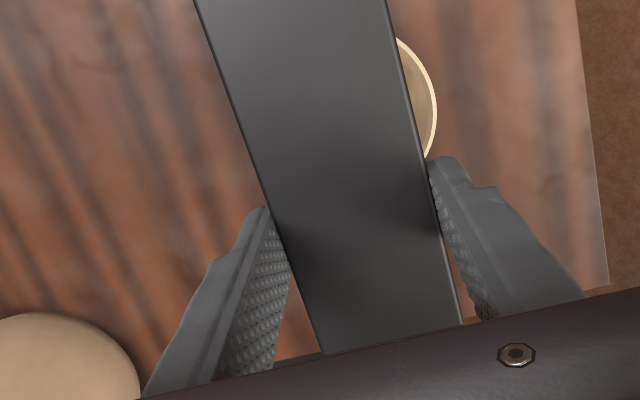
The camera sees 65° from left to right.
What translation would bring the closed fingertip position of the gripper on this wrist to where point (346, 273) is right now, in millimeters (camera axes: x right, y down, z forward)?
(-4, 22, -6)

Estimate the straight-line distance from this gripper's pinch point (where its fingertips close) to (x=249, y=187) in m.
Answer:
0.187

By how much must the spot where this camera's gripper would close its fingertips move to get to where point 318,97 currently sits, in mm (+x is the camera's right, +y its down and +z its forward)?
(-14, -36, -28)

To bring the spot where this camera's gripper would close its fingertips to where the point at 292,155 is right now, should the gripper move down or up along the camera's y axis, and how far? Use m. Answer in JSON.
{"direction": "up", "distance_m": 0.019}

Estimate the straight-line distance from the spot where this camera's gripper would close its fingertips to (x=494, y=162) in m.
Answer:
0.195

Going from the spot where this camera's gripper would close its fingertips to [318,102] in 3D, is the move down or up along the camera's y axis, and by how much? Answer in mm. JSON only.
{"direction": "up", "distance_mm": 35}

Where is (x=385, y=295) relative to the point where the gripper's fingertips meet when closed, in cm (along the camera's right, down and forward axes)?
(1.0, 3.0, -0.3)

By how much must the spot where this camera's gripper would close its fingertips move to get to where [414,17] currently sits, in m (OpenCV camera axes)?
(0.045, -0.117, 0.128)

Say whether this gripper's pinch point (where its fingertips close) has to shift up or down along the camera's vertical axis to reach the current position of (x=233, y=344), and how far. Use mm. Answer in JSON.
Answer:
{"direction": "down", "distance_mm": 28}

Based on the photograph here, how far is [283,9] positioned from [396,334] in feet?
0.392

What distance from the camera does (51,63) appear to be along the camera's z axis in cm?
33.4

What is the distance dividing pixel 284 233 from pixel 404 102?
0.196 ft

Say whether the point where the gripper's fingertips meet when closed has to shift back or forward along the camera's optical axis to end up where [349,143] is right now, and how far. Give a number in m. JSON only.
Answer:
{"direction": "back", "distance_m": 0.023}

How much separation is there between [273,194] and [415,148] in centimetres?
4.9

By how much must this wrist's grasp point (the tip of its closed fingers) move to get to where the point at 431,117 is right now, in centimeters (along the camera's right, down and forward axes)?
(3.9, -4.4, 5.4)

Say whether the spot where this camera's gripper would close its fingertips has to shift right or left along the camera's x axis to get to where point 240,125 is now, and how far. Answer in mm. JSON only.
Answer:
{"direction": "left", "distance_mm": 39}

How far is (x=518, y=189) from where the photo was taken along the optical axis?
35.2 centimetres

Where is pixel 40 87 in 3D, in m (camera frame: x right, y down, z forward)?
(-0.188, -0.076, 0.340)

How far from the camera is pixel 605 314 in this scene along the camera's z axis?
66 mm

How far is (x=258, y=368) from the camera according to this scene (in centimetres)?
12.5
